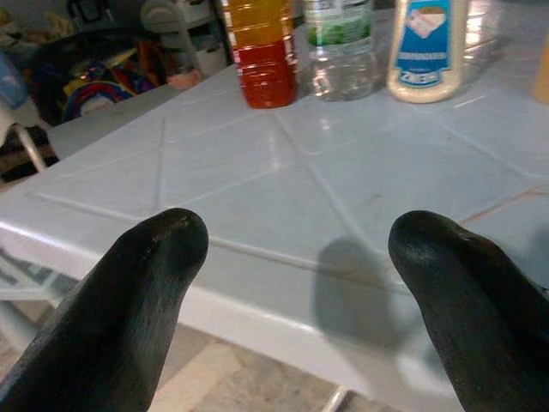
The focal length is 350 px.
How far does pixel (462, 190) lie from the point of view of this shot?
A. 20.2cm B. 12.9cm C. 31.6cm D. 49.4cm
A. 20.2cm
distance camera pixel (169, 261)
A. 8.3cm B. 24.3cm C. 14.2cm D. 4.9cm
A. 8.3cm
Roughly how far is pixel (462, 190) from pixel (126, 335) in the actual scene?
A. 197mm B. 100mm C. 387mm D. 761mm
A. 197mm
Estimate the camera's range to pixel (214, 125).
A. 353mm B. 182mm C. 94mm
A. 353mm
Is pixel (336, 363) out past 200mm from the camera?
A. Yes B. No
B. No
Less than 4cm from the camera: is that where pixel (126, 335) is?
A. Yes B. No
B. No
